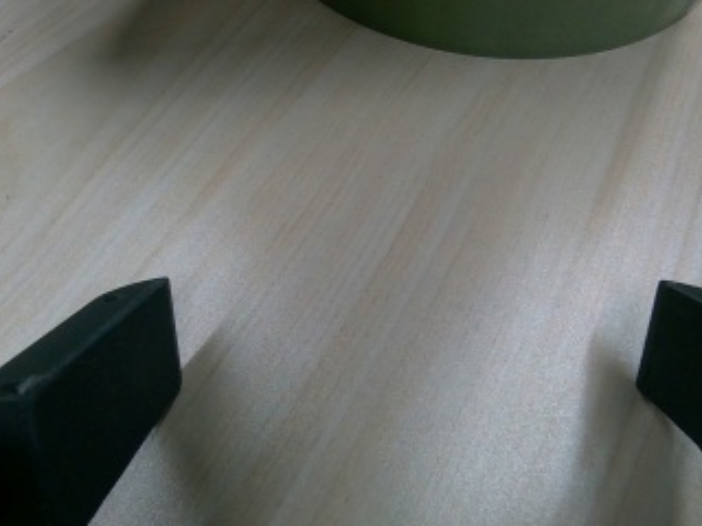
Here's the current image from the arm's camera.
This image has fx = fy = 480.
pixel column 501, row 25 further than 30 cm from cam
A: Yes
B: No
B
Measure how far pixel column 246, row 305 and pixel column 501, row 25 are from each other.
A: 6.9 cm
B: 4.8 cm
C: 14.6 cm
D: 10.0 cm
D
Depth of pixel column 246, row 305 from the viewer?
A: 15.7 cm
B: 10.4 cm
B
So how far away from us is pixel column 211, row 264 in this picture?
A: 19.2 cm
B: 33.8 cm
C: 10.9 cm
C
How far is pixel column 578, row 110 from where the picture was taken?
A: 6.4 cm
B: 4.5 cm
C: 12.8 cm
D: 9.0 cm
C
